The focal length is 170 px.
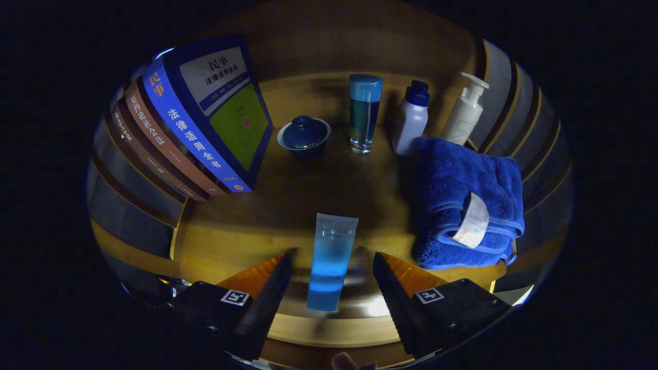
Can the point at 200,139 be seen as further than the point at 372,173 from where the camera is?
No

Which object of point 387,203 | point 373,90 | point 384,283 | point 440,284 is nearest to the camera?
point 440,284

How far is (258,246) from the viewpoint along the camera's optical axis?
0.611 feet

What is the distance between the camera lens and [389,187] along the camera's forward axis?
0.217 meters

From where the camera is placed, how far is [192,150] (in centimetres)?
13.5

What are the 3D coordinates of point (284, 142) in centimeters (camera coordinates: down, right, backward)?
(-7.5, -6.4, -20.8)

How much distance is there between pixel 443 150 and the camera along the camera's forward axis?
0.153 metres

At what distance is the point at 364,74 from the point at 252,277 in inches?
10.04

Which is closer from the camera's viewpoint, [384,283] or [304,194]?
[384,283]

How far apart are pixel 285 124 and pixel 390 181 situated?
23.3cm

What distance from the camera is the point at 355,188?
0.220 m

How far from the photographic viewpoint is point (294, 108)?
0.266 m

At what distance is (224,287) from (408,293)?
11.3 centimetres

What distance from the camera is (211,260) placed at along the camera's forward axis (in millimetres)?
174

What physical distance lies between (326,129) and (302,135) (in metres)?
0.035

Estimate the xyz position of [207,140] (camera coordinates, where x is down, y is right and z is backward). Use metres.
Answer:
(-0.060, -0.128, -0.129)

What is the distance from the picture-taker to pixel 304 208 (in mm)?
209

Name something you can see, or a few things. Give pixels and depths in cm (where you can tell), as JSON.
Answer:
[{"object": "lidded blue cup", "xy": [304, 134], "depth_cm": 20.2}, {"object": "translucent blue tube", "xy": [331, 260]}, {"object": "tall blue-capped bottle", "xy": [364, 113], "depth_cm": 17.8}, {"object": "dark cap", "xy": [417, 94], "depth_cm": 14.5}, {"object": "folded blue towel", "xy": [465, 200], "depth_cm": 12.6}, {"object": "wooden countertop", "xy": [242, 226], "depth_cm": 20.0}]
